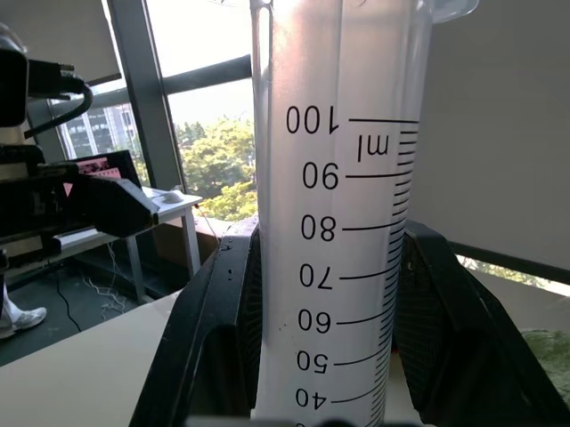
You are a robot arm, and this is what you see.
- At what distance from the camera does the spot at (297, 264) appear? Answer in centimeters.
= 7.4
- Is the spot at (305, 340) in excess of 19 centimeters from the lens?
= no
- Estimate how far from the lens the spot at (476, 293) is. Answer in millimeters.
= 65
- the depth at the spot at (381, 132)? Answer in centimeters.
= 6.6
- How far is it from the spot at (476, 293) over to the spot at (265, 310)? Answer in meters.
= 0.046
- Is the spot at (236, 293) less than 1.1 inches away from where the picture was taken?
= no
